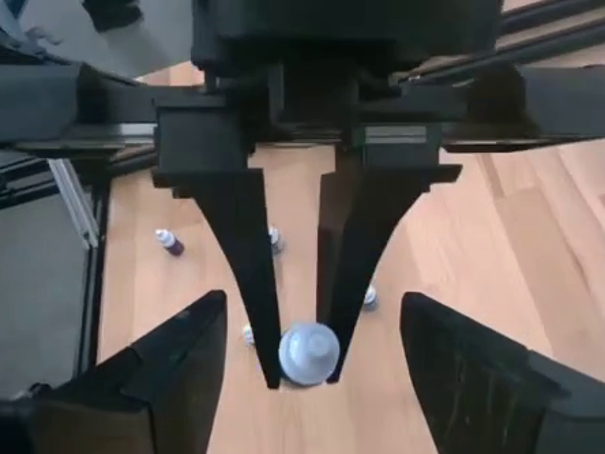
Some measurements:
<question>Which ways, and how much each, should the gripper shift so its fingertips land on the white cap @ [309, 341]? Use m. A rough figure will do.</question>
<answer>Left: 0.00 metres, down: 0.01 metres and forward: 0.01 metres.</answer>
